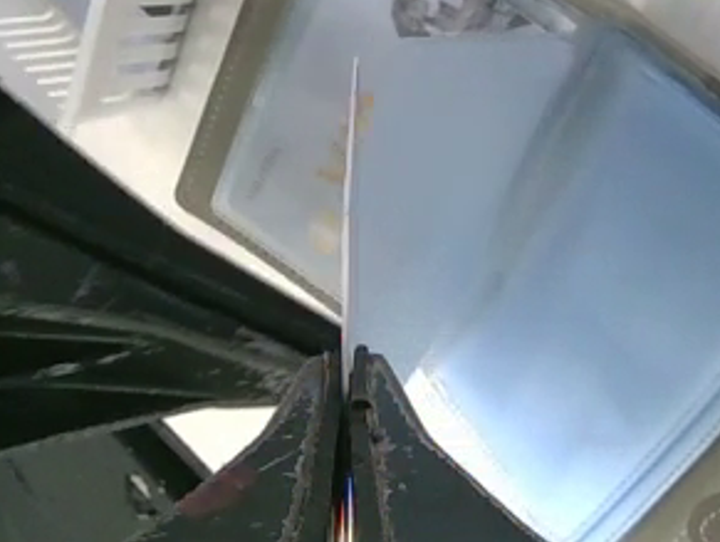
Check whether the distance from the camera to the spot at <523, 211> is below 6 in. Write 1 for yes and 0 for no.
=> 0
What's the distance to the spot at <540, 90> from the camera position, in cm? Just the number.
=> 21
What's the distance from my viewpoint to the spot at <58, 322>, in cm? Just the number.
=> 17
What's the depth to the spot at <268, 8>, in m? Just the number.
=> 0.23
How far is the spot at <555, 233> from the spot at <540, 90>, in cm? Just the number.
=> 3
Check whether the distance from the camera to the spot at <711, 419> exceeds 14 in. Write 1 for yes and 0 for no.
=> 0
